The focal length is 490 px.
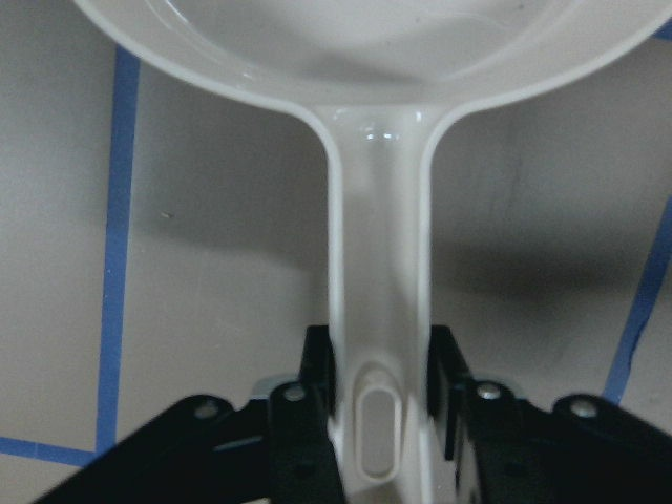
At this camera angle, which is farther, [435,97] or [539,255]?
[539,255]

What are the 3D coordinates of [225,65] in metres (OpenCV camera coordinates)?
(-0.040, -0.064, 0.167)

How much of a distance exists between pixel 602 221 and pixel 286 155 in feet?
0.446

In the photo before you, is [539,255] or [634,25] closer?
[634,25]

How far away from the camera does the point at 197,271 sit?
20.8 centimetres

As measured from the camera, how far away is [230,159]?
0.658 ft

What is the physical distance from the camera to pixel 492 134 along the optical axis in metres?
0.200

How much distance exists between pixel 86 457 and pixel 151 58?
7.10 inches

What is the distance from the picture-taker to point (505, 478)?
0.082 m

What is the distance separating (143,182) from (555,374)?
0.645ft

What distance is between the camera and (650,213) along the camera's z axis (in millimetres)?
206

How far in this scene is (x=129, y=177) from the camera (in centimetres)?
20.2

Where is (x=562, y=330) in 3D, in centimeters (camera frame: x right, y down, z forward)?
(9.7, 3.5, 21.2)

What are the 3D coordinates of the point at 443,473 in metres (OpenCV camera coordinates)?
(0.039, 0.084, 0.183)

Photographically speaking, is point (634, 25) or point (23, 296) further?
point (23, 296)

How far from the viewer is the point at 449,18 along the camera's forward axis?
0.165 m

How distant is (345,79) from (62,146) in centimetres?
12.2

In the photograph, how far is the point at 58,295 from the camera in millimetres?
209

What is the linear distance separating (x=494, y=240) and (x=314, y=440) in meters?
0.139

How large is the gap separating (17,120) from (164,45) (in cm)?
9.1

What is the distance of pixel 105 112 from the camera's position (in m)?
0.198
